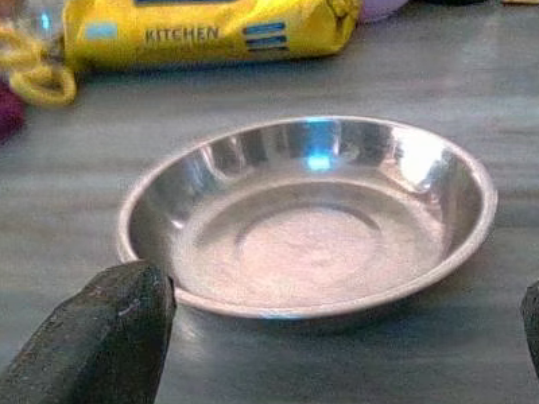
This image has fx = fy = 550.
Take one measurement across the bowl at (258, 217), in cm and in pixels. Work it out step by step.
Real size ≈ 15.0 cm
Endpoints: (119, 217), (492, 217)
Apparent size = 492 - 119 = 373 px
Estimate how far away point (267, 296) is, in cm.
22.3
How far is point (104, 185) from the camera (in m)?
0.330
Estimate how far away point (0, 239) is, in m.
0.297
